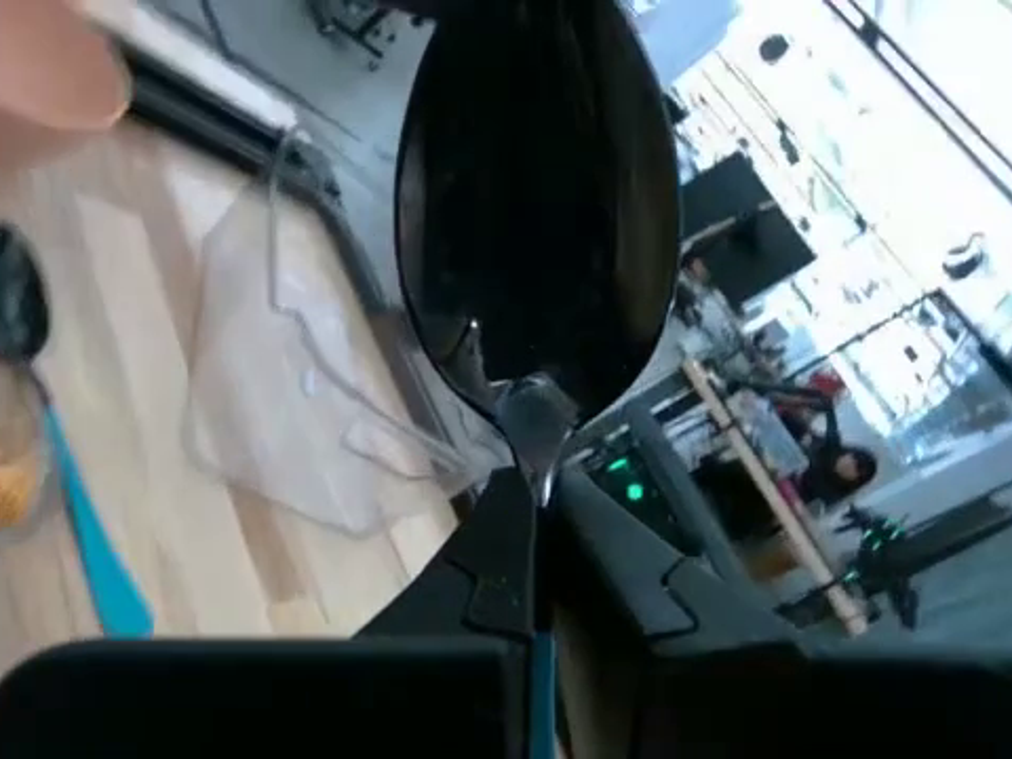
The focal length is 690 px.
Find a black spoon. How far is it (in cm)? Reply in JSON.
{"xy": [538, 213], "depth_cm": 10.2}
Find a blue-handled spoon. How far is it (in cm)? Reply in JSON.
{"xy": [3, 298], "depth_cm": 30.7}
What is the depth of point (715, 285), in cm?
331.2
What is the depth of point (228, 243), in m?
0.507
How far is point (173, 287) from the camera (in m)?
0.439
